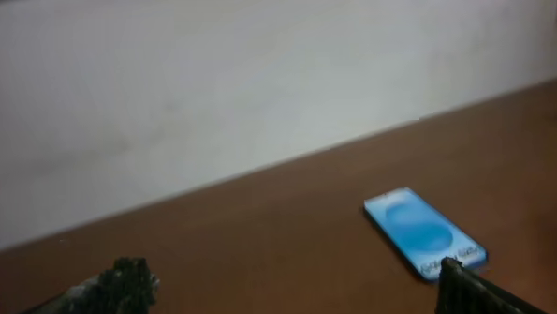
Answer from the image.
Q1. Project the fingertip-to-phone vector onto the approach axis: how long is it?
(A) 0.46 m
(B) 2.08 m
(C) 0.22 m
(D) 0.98 m
A1. C

Q2. How far does the phone sit to either side of the jaws?
(A) 0.15 m to the right
(B) 0.15 m to the left
A2. A

